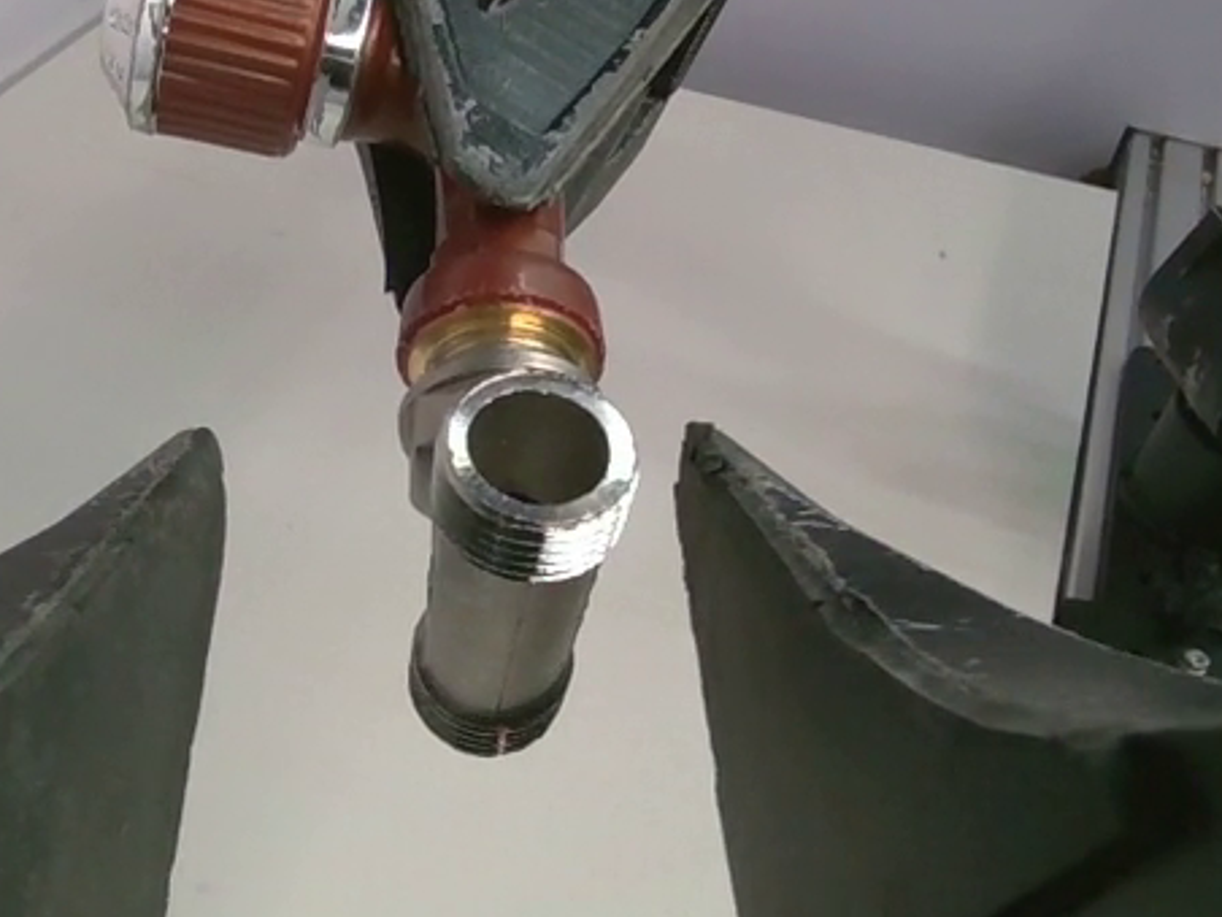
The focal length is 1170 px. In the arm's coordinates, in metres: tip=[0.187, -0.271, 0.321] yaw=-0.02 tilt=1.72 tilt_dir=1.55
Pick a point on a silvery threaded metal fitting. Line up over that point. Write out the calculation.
Silvery threaded metal fitting: at (525, 490)
Spot straight below the gripper: (450, 458)
Error right in the image ~ 0.008 m
Error up in the image ~ -0.019 m
Image right, in the arm's axes = (cos(yaw), sin(yaw)) = (cos(-0.02), sin(-0.02)) = (1.000, -0.020)
Image up, in the arm's axes = (-sin(yaw), cos(yaw)) = (0.020, 1.000)
Move = error right * image right + error up * image up = 0.008 * (1.000, -0.020) + (-0.019) * (0.020, 1.000) = (0.008, -0.019) m
Target = tip + move = (0.187, -0.271) + (0.008, -0.019) = (0.195, -0.290) m
Length of the move = sqrt(0.008**2 + (-0.019)**2) = 0.021 m
Lined up before moving (within 0.02 m)? 0.021 >= 0.02, so no
